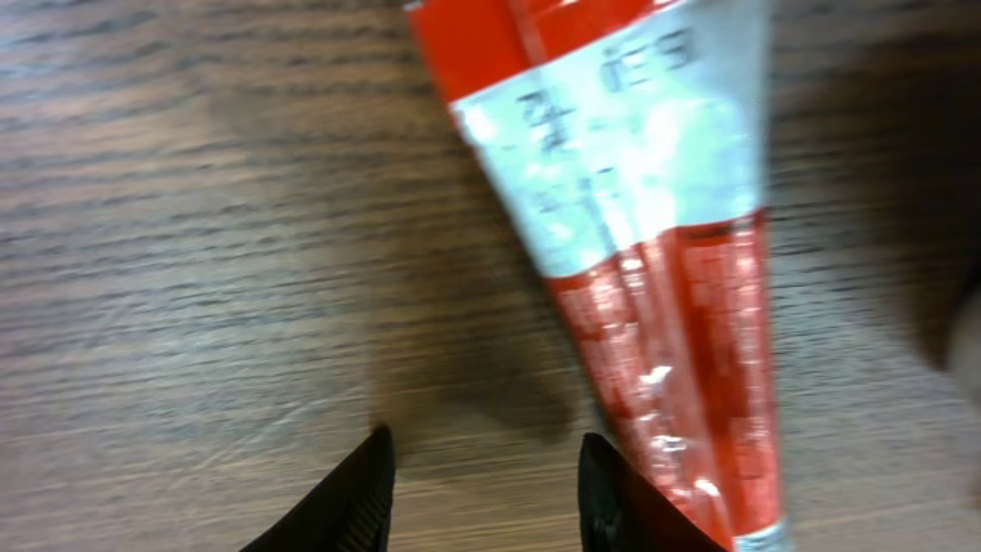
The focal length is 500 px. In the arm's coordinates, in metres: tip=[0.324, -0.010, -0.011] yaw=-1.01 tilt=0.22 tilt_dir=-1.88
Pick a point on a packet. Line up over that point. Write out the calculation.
Packet: pixel (604, 97)
Where the gripper would land: (482, 441)
Error right in the picture ≈ 0.015 m
Error up in the picture ≈ 0.066 m
Picture right, in the arm's axes = (cos(yaw), sin(yaw)) = (cos(-1.01), sin(-1.01)) = (0.532, -0.847)
Picture up, in the arm's axes = (-sin(yaw), cos(yaw)) = (0.847, 0.532)
Move = error right × picture right + error up × picture up = 0.015 × (0.532, -0.847) + 0.066 × (0.847, 0.532) = (0.064, 0.022) m
New position = tip + move = (0.324, -0.010) + (0.064, 0.022) = (0.388, 0.012) m
Length of the move = √(0.064² + 0.022²) = 0.068 m
Already lined up (within 0.02 m)? 0.068 ≥ 0.02, so no
